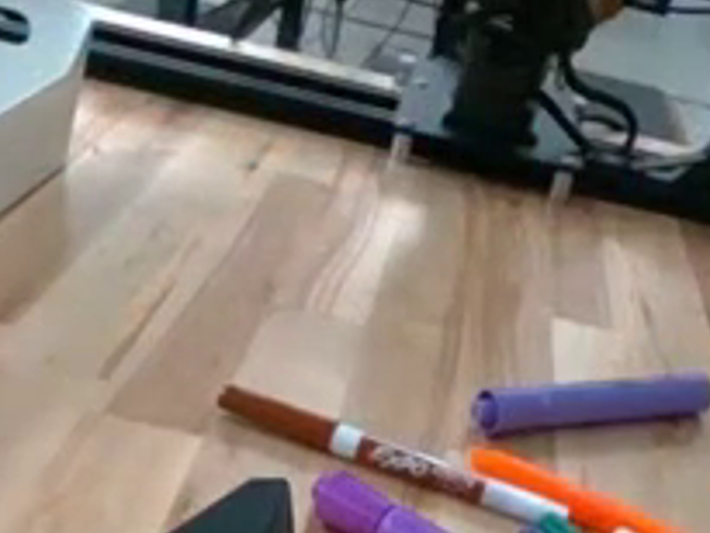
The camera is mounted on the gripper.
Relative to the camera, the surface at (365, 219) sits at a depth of 637 mm.
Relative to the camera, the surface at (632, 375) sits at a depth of 520 mm.
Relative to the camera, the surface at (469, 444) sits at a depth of 439 mm.
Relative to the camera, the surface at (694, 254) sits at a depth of 686 mm.
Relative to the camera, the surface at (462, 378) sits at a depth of 486 mm.
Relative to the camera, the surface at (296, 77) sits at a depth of 800 mm.
